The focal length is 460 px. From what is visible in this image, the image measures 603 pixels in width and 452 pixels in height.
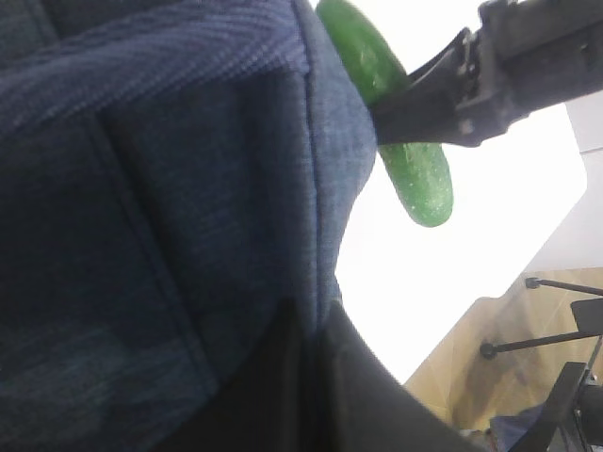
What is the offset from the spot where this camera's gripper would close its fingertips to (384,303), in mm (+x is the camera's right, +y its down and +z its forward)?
(67, 43, 267)

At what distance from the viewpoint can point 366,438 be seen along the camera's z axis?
0.063 meters

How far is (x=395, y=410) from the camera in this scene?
0.234 feet

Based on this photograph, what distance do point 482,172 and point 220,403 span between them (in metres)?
0.503

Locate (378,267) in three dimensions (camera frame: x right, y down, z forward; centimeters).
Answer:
(6.5, 4.9, 39.0)

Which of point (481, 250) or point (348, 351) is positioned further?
point (481, 250)

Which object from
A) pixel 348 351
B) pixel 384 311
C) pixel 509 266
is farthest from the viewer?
pixel 509 266

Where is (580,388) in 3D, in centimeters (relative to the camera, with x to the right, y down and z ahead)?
(33.4, 21.3, 55.9)

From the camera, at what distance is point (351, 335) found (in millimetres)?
96

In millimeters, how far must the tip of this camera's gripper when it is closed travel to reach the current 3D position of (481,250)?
424

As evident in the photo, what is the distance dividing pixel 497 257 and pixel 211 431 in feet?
1.666

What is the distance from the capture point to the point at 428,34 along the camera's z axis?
0.488 metres

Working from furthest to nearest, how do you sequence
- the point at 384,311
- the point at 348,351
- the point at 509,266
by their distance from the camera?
the point at 509,266
the point at 384,311
the point at 348,351

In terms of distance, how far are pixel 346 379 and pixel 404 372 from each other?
1.096 ft

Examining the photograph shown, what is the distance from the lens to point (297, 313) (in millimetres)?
106

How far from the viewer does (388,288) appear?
1.293 ft

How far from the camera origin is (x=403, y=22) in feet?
1.527

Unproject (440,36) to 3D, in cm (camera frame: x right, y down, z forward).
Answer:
(15.0, -18.8, 50.3)

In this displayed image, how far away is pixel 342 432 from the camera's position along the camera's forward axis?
66 mm

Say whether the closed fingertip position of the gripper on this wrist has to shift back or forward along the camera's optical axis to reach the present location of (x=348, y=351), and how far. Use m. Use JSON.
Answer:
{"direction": "back", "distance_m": 0.030}

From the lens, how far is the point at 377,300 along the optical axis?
0.382 m

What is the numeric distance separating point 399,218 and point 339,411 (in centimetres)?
35.7

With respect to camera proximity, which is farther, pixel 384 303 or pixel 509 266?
pixel 509 266

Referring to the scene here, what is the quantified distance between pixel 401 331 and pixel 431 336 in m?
0.043

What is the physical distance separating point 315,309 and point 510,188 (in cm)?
51.6
